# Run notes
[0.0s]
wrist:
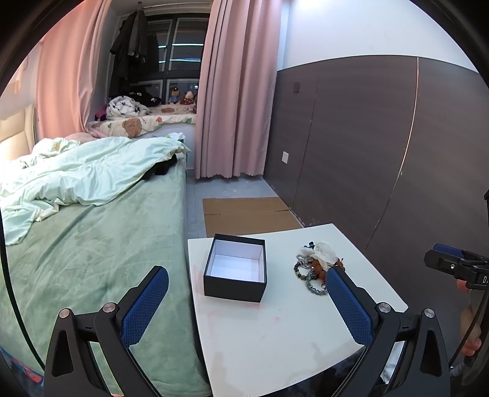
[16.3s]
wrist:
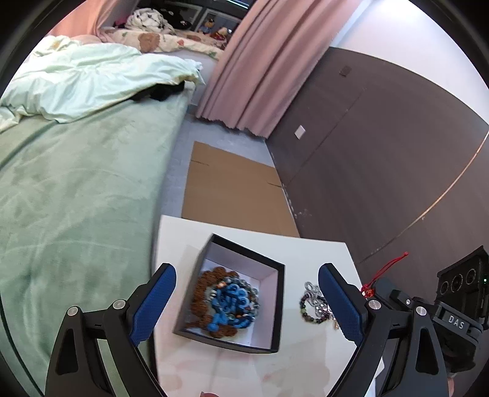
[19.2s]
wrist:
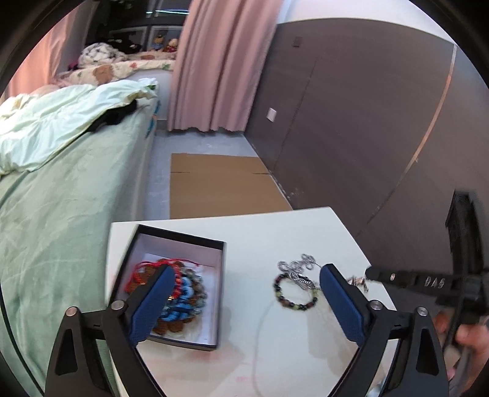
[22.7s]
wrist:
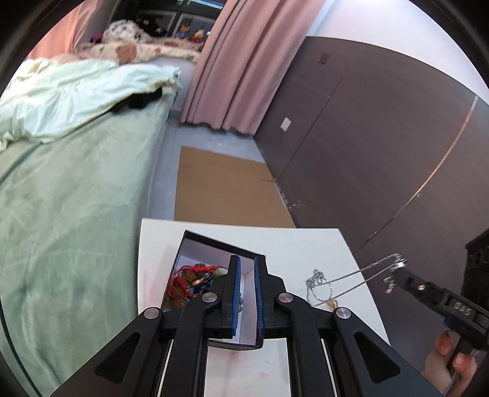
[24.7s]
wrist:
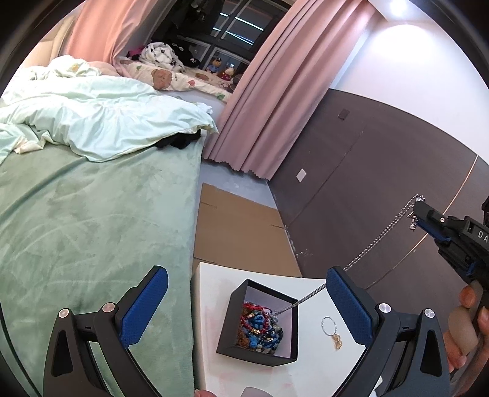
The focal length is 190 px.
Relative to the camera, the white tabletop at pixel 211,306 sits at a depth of two hundred seventy-three millimetres.
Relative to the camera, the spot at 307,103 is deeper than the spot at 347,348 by one thousand thirty-eight millimetres.
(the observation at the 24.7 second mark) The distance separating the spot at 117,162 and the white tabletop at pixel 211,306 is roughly four hundred fifteen millimetres.
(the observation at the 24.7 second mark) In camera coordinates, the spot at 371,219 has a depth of eight hundred four millimetres.
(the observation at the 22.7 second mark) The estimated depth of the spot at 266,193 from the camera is one thousand two hundred twenty millimetres.
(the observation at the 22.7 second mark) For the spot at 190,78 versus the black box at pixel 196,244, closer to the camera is the black box at pixel 196,244.
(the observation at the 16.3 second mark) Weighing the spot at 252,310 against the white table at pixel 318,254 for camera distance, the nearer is the spot at 252,310.
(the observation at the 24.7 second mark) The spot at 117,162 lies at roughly three hundred ninety-six millimetres from the camera.
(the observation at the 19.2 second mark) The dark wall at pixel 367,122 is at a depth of five hundred eighty-four millimetres.
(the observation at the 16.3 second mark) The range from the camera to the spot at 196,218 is eight hundred forty millimetres.
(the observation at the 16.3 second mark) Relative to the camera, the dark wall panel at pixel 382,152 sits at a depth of six hundred seventy-eight millimetres.
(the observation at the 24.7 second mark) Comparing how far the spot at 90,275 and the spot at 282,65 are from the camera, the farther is the spot at 282,65.
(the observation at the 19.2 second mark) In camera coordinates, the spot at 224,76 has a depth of one thousand one hundred seventy-four millimetres.
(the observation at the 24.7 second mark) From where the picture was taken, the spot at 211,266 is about three hundred thirty-four millimetres away.
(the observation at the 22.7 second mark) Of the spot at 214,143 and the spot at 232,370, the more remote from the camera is the spot at 214,143.
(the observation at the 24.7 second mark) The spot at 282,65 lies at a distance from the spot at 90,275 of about one thousand six hundred fifty-one millimetres.
